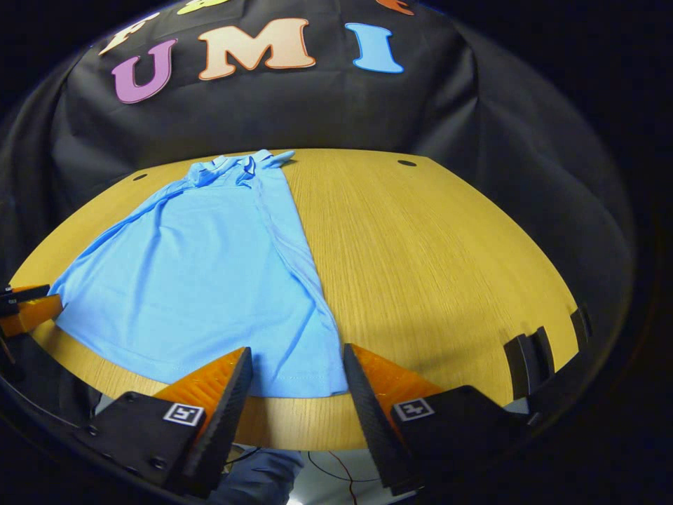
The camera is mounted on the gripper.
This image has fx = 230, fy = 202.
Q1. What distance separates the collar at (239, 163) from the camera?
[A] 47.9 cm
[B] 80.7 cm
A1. [A] 47.9 cm

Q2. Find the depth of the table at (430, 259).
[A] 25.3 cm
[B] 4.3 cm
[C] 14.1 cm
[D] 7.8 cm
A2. [A] 25.3 cm

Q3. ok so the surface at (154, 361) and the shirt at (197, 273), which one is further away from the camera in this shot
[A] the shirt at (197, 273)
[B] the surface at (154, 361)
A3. [A] the shirt at (197, 273)

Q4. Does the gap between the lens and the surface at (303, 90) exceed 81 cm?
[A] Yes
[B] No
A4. [B] No

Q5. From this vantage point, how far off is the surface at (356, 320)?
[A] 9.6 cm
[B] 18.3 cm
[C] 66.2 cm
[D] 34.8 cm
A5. [B] 18.3 cm

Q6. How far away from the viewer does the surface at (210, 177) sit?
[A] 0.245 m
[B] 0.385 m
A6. [B] 0.385 m

